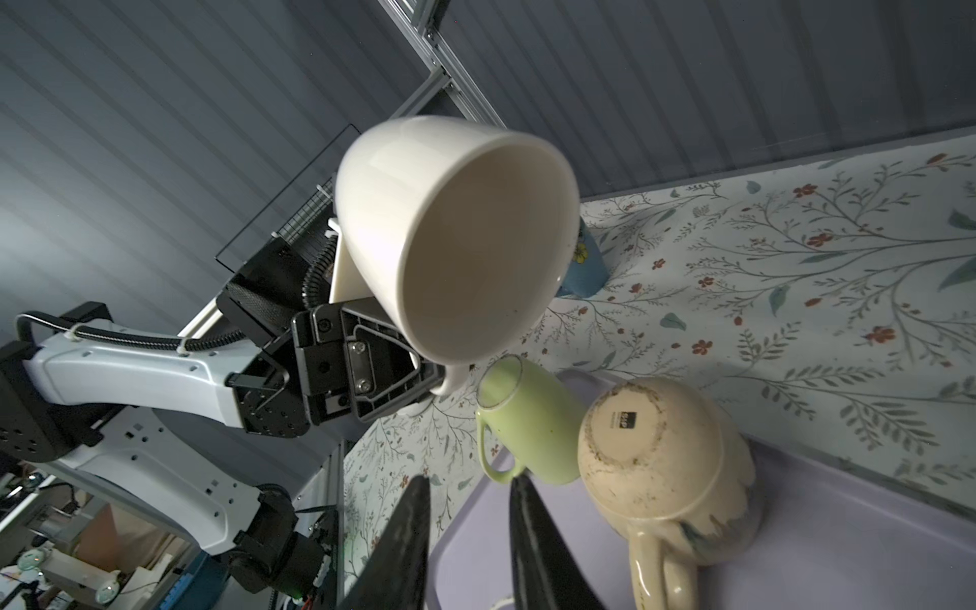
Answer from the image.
wrist view, fingers at the purple tray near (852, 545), up or down? Tell me briefly.
Go down.
Camera-to-purple tray range? No need to be exact. Tell me briefly.
Roughly 0.18 m.
Quick sanity check: is the green mug near (534, 414) closer than 0.4 m to the end effector tips? Write 1 for yes and 0 for no.
1
How much should the hand move in the plane normal to the approach direction to point right at the white mug near (435, 193)? No need to be exact. Tell me briefly.
Roughly 0.01 m left and 0.07 m up.
How much lateral travel brings the tool tip in line with the beige round mug near (666, 460)? No need to be exact. Tell me briefly.
Looks like 0.11 m right.
Is the purple tray left or right of the robot hand? Tell me briefly.
Going by the photo, right.
